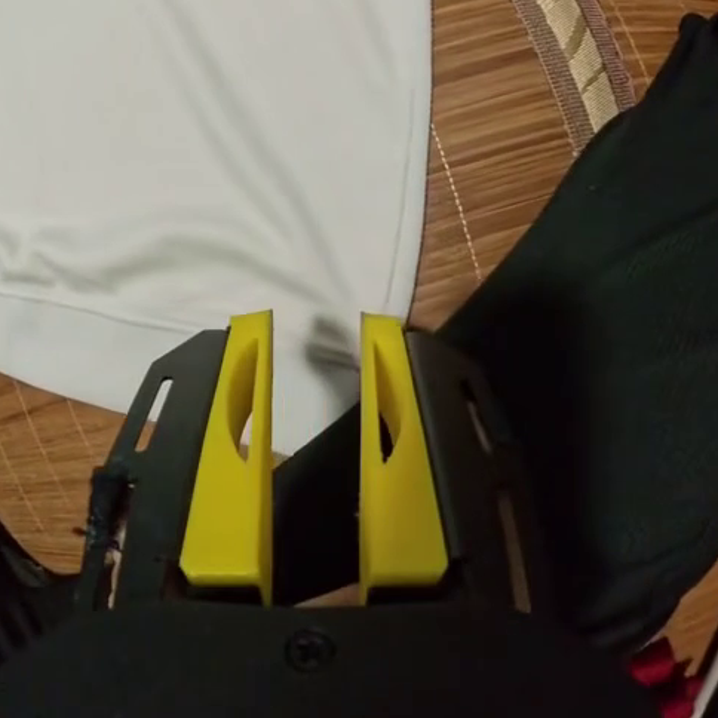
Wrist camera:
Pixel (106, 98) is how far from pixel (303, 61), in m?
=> I get 0.166 meters.
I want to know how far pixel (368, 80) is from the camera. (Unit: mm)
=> Approximately 226 millimeters.
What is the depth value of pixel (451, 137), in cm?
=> Estimated at 23.1 centimeters.
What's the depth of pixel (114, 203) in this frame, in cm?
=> Approximately 26.4 centimeters.
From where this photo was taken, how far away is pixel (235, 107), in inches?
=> Close to 9.4 inches.
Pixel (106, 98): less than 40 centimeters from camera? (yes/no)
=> yes
